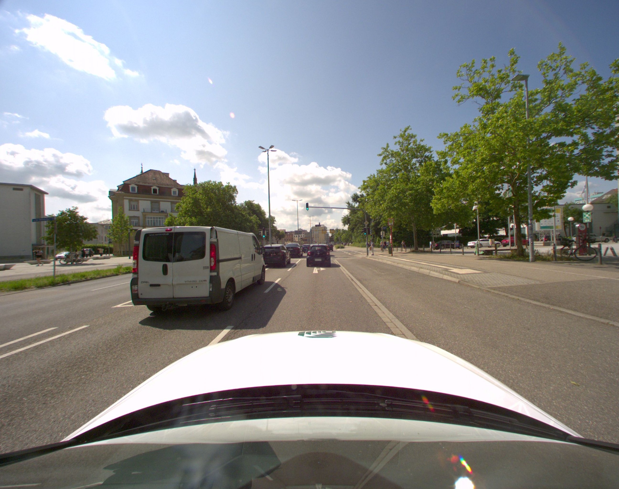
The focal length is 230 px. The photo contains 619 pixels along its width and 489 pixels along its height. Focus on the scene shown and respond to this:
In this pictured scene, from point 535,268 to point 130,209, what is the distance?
257 feet

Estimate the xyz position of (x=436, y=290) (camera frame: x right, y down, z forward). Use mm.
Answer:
(3444, 1326, 6523)

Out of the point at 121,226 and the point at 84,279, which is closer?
the point at 84,279

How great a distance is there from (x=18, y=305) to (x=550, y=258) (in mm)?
20606

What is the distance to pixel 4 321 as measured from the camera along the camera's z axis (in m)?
4.98

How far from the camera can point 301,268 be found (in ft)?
47.1

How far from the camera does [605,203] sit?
56832 mm

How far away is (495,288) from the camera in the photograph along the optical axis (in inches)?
247

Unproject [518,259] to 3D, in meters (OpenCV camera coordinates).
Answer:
(9.91, 0.79, 11.21)

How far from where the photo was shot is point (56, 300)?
721cm

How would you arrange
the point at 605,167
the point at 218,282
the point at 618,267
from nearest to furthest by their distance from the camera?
the point at 218,282
the point at 618,267
the point at 605,167

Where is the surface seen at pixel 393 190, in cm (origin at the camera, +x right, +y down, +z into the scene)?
(768, -501, 2230)

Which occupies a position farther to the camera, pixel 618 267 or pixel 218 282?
pixel 618 267

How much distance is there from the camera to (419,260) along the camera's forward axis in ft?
45.1

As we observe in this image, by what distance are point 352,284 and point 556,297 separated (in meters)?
5.16

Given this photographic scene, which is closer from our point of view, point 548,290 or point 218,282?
point 218,282

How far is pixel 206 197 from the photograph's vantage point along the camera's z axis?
5236 cm

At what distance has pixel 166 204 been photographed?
2403 inches

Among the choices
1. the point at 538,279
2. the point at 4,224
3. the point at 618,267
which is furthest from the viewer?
the point at 4,224

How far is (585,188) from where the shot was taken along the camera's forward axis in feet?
114

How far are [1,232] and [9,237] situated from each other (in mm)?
1180

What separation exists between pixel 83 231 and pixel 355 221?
53.5 metres

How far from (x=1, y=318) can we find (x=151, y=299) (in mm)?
4060
